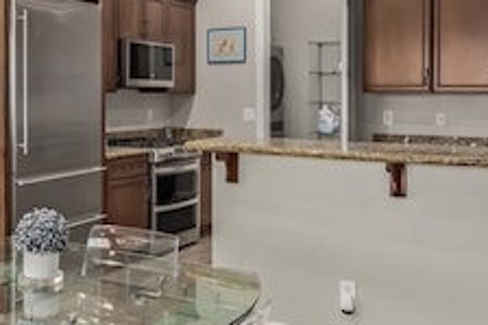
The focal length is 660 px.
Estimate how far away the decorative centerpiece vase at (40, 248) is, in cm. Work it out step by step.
Opposite edges: (40, 207), (40, 288)
Actual span ≈ 27.9 cm
Apparent span = 288 − 207 = 81 px
Depth = focal length × actual span / apparent span = 660 × 27.9 / 81 = 227.3 cm
